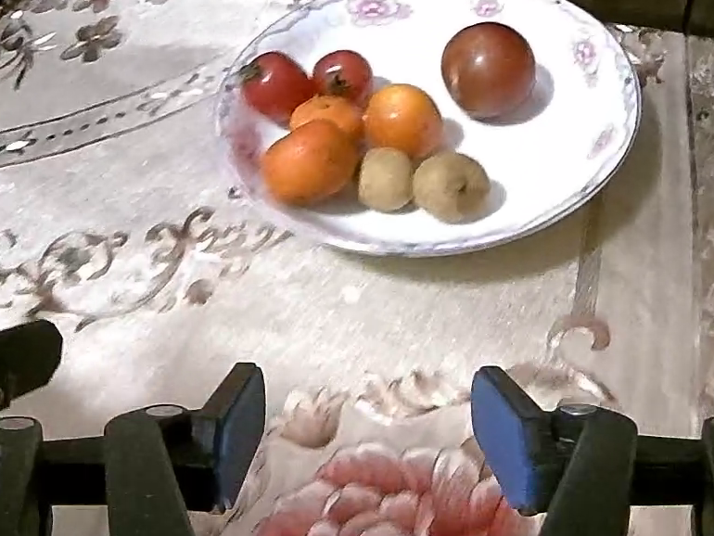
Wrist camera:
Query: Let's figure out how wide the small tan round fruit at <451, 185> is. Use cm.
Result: 2.8 cm
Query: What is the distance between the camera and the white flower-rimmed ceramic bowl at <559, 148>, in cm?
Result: 28.0 cm
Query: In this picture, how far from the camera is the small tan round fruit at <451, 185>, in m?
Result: 0.249 m
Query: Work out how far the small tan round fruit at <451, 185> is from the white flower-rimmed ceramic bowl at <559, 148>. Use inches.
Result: 2.4 in
